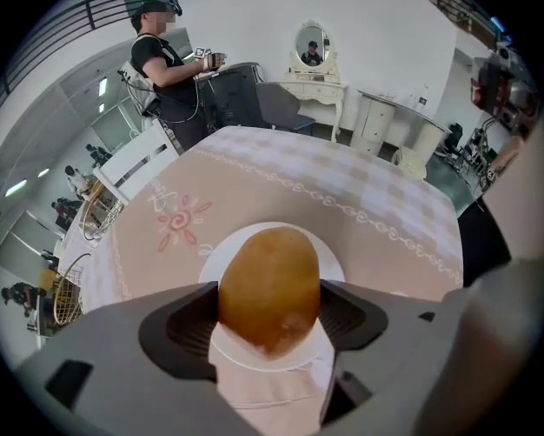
Compute the depth of the spot at pixel x=332, y=306 in camera coordinates. In centimetres, please. Leave out the unit. -> 6.3
Tell me how far it is between the spot at pixel x=224, y=292 and the spot at pixel x=351, y=318. In centimetres, please. Leave out the unit. -> 6.9
quick check: the spot at pixel x=282, y=117 or the spot at pixel x=173, y=275 closer to cam? -> spot at pixel x=173, y=275
